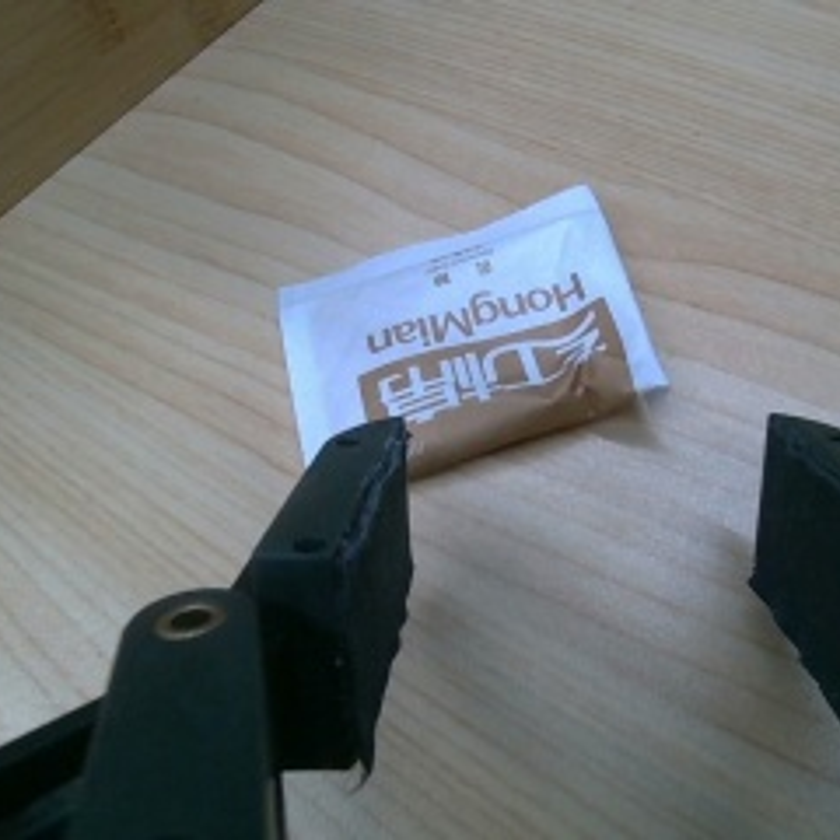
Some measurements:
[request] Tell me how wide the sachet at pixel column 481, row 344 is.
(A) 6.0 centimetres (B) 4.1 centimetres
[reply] A
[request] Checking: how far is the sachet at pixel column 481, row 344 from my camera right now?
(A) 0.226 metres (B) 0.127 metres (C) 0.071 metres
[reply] B
